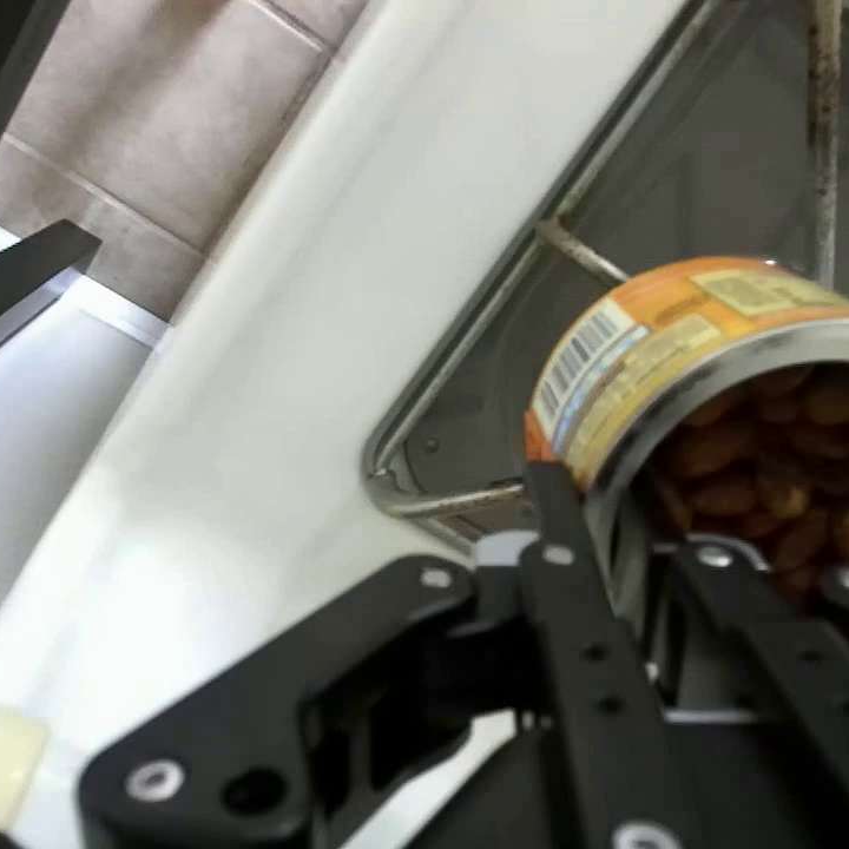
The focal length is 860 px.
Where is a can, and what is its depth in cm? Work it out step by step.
Location: (715, 320)
Edge pixels: (562, 463), (799, 277)
Apparent size = sqrt((799 - 562)^2 + (463 - 277)^2) = 301 px
True size: about 5.9 cm
Distance = focal length * true size / apparent size = 860 * 5.9 / 301 = 16.9 cm
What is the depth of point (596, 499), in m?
0.15
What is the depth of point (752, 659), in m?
0.10
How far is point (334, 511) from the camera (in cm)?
30.6
